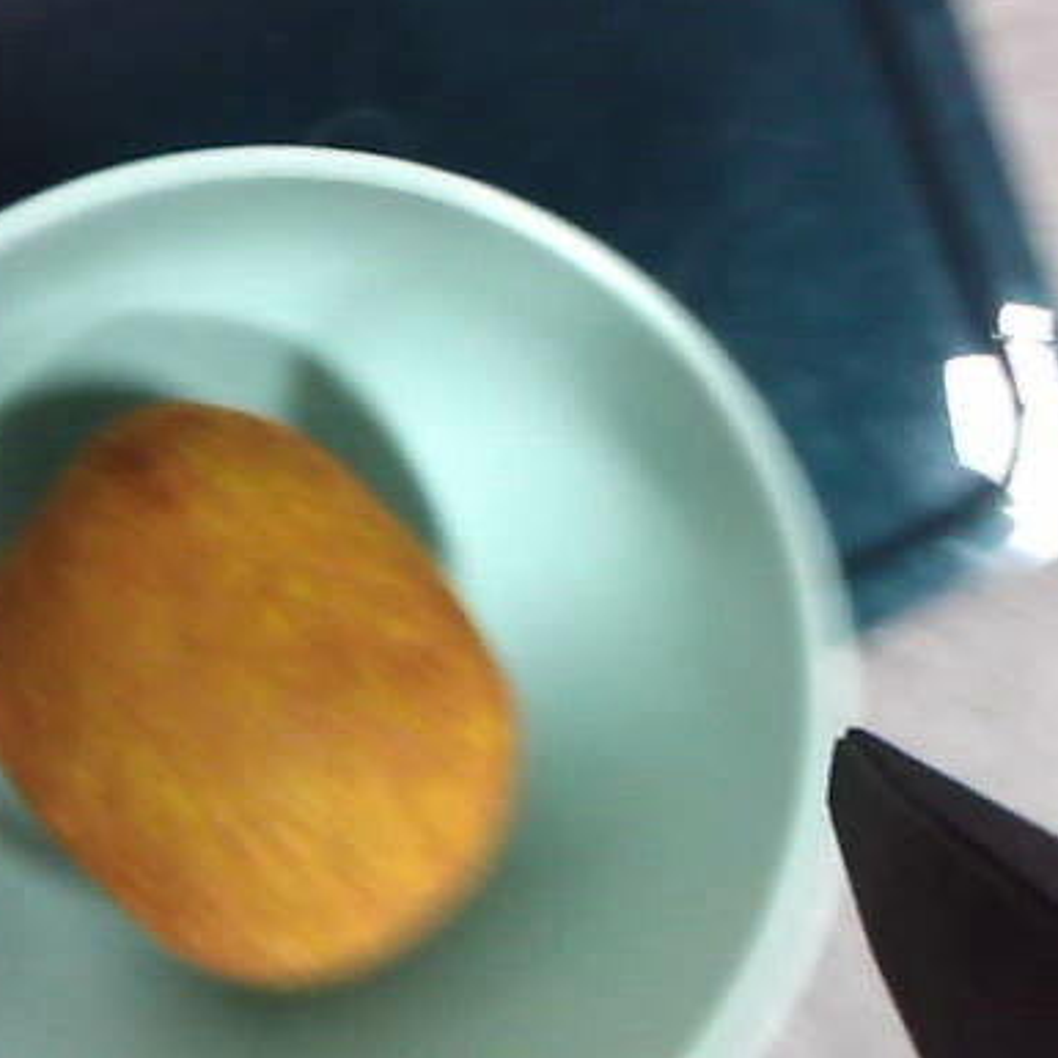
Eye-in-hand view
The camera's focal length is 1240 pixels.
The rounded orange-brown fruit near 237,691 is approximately 7cm in width.
